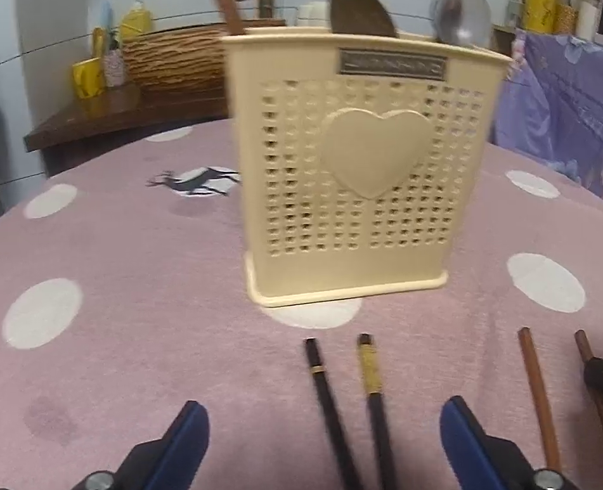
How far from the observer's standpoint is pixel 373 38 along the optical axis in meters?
0.150

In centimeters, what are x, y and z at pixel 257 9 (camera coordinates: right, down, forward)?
(-13.3, -67.7, 95.8)

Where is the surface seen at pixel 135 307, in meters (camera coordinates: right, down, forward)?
(-0.108, 0.038, 0.235)

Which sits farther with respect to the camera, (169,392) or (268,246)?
(268,246)

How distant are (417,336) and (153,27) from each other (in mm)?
1153

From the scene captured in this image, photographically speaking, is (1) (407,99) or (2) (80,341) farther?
(2) (80,341)

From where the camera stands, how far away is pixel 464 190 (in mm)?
209

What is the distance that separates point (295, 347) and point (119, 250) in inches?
6.81

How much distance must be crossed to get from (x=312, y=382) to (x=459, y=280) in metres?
0.132

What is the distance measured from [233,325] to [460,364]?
13.2cm

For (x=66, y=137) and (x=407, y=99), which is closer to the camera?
(x=407, y=99)

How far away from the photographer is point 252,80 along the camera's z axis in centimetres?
15.6

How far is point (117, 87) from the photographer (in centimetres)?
91.4

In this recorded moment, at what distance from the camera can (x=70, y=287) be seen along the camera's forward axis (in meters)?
0.252

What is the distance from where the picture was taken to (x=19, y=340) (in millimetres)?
209

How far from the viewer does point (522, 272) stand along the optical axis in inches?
10.39

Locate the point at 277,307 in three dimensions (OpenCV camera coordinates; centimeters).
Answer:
(-1.5, 3.8, 23.4)

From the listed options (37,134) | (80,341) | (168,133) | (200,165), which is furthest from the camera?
(37,134)

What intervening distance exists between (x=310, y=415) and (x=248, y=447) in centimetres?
3.4

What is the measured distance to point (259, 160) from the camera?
0.592 ft

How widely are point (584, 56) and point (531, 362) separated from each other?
940mm

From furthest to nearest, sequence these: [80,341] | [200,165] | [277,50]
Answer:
[200,165], [80,341], [277,50]

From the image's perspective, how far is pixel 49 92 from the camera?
0.764 m
